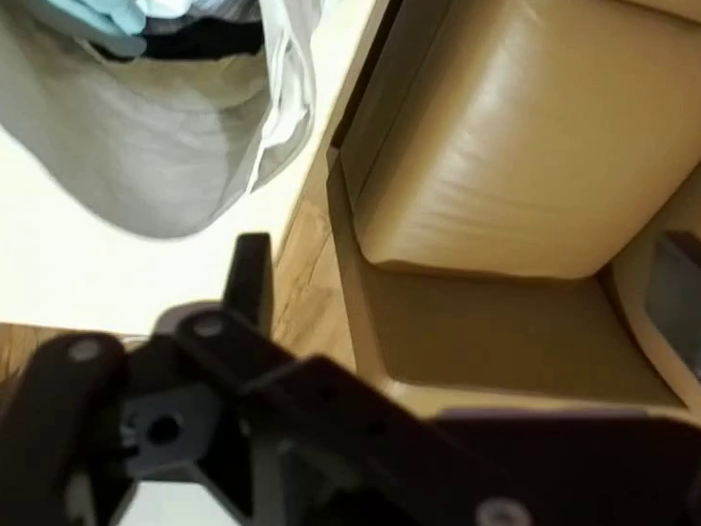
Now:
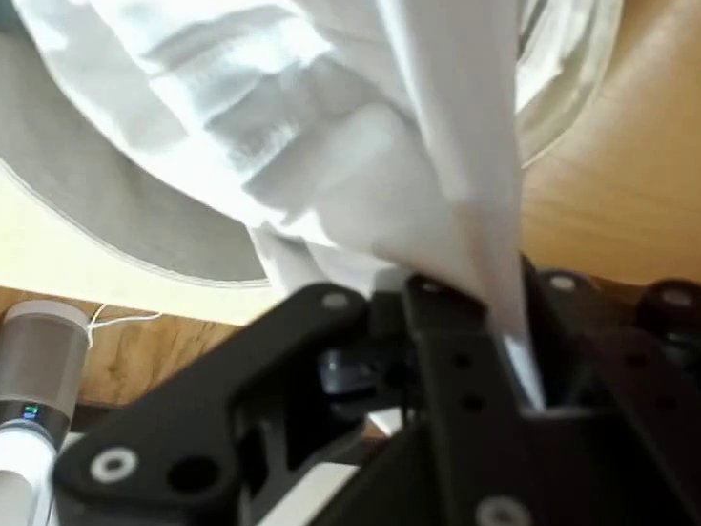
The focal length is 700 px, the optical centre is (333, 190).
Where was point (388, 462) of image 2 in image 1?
on the gripper
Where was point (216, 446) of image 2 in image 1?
on the gripper
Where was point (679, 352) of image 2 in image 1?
on the gripper
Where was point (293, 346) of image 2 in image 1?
on the gripper
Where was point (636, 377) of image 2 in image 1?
on the gripper
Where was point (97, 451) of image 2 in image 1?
on the gripper
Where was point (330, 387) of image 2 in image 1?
on the gripper
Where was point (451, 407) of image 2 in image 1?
on the gripper
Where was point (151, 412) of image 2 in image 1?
on the gripper
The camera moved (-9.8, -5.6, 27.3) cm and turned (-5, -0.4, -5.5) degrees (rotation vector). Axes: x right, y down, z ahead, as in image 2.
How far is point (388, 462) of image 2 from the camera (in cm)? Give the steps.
Match in image 1: it moves with the camera, so can't triangulate
Depth by eye ≈ 8.8 cm
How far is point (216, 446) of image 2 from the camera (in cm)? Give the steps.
Match in image 1: it moves with the camera, so can't triangulate
Depth by eye ≈ 9.0 cm
